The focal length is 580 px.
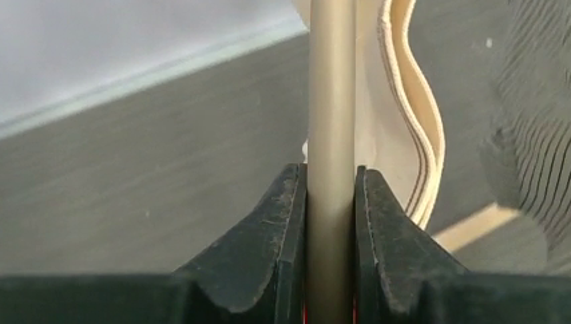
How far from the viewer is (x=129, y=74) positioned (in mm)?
704

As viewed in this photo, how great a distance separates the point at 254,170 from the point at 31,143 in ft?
0.86

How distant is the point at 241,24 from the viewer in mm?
700

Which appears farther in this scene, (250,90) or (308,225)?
(250,90)

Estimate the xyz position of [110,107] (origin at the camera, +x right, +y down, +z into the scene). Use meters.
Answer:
(-0.204, -0.065, 0.694)

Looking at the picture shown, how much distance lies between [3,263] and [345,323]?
1.969ft

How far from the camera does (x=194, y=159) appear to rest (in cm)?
65.2

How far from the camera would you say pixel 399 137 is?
164 mm

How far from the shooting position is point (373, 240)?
0.312ft

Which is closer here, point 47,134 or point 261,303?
point 261,303

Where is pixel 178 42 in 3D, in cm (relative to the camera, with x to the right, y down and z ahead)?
(-12.6, -14.4, 69.3)

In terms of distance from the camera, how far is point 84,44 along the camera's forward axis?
648 millimetres

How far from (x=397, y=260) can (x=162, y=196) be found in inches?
22.47

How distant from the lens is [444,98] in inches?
25.51

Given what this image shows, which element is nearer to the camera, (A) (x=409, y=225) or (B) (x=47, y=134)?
(A) (x=409, y=225)

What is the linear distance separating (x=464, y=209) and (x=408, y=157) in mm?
456

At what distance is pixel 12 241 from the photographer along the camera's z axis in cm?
63.5

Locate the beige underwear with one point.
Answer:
[407, 55]
